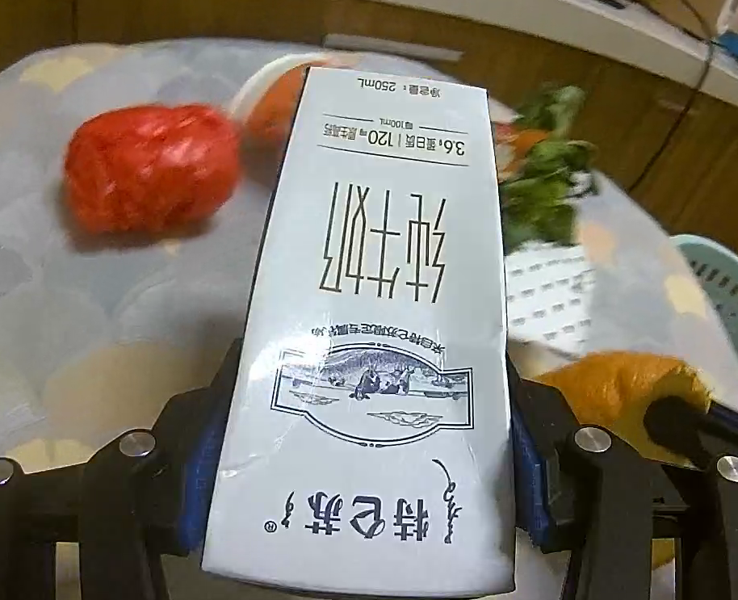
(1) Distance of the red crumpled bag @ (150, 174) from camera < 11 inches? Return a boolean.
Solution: true
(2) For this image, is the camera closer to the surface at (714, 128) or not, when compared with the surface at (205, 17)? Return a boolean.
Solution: false
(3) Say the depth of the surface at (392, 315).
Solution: 3.9 inches
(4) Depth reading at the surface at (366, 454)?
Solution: 3.3 inches
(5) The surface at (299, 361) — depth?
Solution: 3.6 inches
